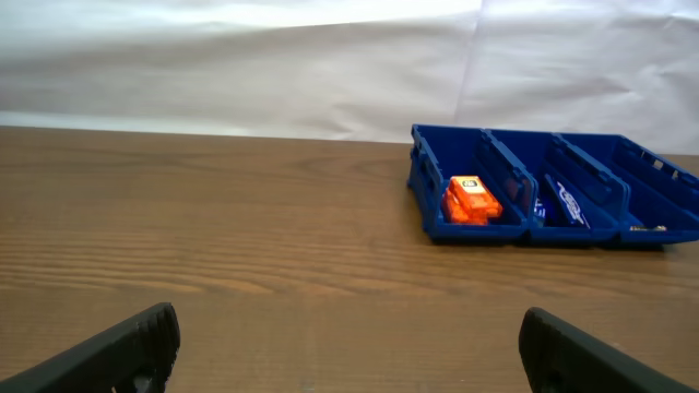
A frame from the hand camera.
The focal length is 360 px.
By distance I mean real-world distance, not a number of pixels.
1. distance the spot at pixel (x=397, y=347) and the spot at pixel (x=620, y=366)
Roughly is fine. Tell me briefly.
~23 cm
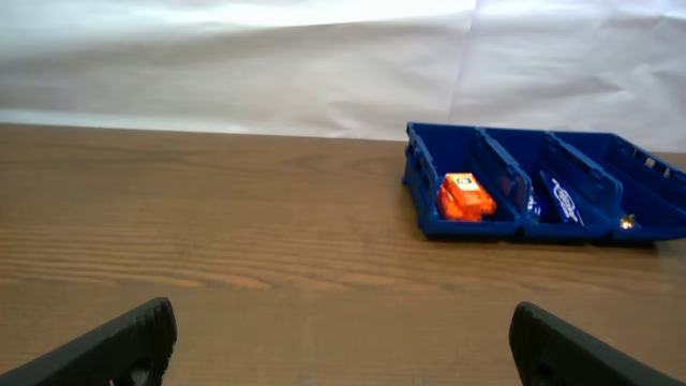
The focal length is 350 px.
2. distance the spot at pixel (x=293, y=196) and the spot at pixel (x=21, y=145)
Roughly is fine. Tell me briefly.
~44 cm
